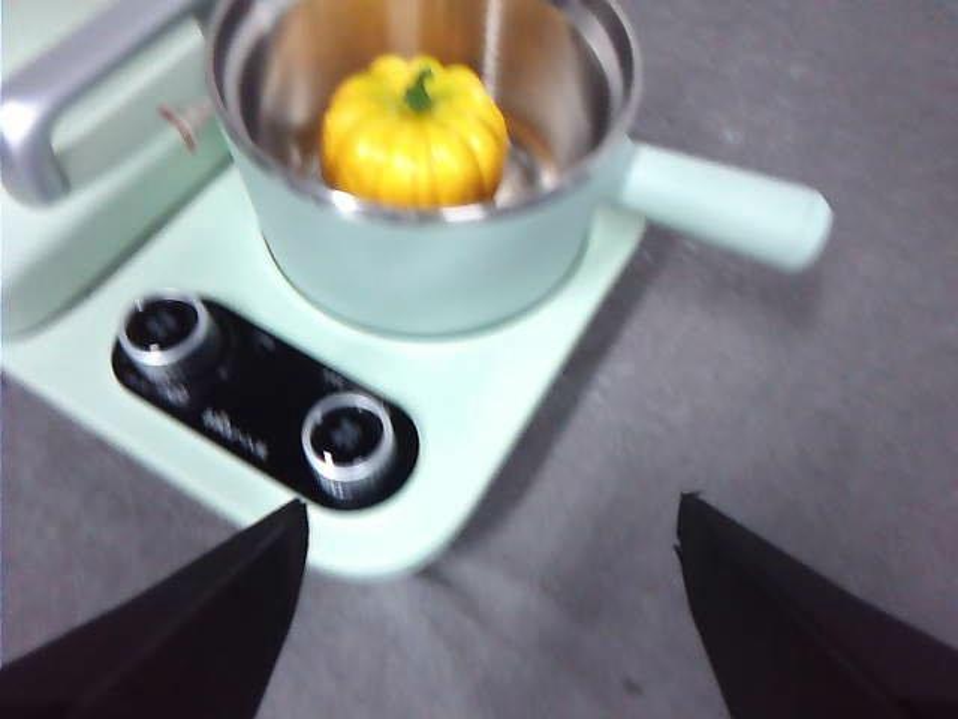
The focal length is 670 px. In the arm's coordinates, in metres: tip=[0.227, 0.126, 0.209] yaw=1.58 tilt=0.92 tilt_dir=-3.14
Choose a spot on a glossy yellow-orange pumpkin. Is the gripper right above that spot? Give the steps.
Glossy yellow-orange pumpkin: pixel (415, 134)
Where the gripper would land: (481, 664)
Gap right in the image ≈ -0.031 m
Gap up in the image ≈ 0.181 m
Image right, in the arm's axes = (cos(yaw), sin(yaw)) = (cos(1.58), sin(1.58)) = (-0.009, 1.000)
Image up, in the arm's axes = (-sin(yaw), cos(yaw)) = (-1.000, -0.009)
Move = gap right · image right + gap up · image up = -0.031 · (-0.009, 1.000) + 0.181 · (-1.000, -0.009) = (-0.181, -0.033) m
Goal = tip + move = (0.227, 0.126) + (-0.181, -0.033) = (0.046, 0.093) m
Distance to move = √((-0.181)² + (-0.033)²) = 0.184 m
Lined up (within 0.02 m)? 0.184 ≥ 0.02, so no
